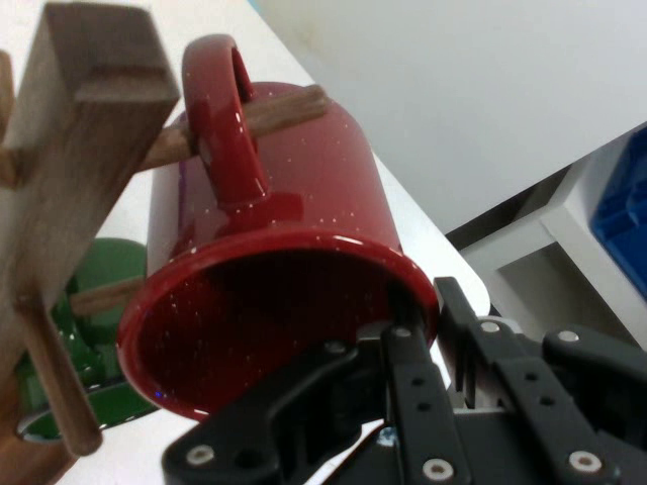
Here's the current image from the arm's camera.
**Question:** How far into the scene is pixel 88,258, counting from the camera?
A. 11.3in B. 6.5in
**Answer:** A.

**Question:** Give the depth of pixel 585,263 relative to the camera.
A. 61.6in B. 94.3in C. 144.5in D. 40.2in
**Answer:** D.

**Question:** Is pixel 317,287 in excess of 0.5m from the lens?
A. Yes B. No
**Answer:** B.

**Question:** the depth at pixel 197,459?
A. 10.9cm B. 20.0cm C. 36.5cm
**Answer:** A.

